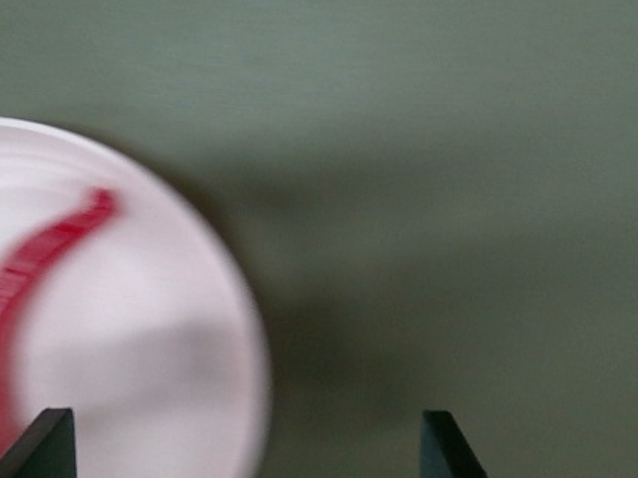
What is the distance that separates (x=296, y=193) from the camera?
0.743 ft

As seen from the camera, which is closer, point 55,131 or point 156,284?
point 55,131

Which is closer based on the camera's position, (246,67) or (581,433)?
(246,67)

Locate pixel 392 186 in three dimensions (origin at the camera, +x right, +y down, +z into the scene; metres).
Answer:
(0.028, -0.021, 0.229)

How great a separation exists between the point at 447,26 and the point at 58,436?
7.36 inches

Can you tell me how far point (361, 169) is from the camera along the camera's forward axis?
227 mm

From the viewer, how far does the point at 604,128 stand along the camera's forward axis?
0.230 metres

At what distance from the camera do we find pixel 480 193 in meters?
0.232

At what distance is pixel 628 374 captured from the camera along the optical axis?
25.1 cm

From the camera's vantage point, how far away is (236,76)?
216 millimetres

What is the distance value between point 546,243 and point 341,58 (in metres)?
0.110

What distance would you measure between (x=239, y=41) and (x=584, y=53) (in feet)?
0.433

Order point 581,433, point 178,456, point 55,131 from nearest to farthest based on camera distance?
point 55,131 → point 178,456 → point 581,433

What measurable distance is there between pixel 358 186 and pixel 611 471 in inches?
6.45

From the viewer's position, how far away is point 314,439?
0.247m

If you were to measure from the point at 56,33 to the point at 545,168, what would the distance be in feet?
0.637

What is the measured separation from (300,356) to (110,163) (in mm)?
106

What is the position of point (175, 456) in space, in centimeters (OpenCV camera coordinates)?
(-5.7, 8.6, 23.4)

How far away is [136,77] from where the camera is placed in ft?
0.700

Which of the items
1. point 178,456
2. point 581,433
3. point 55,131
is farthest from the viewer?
point 581,433

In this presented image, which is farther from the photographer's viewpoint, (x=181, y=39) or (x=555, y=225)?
(x=555, y=225)

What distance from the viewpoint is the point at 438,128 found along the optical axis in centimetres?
22.6

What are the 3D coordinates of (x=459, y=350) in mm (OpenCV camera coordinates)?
(57, 45, 244)
